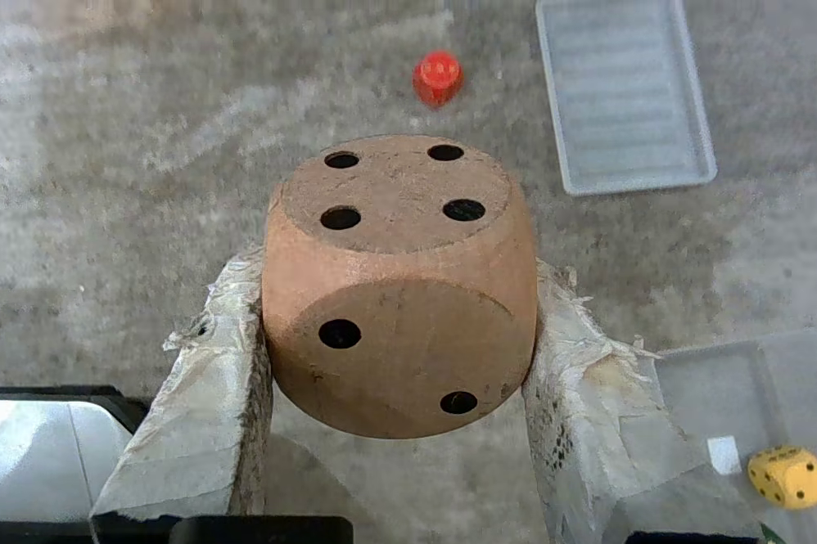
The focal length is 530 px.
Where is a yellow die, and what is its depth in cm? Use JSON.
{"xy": [788, 475], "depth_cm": 55.3}
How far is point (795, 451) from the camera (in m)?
0.571
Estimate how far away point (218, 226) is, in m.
0.686
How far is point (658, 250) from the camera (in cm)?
64.6
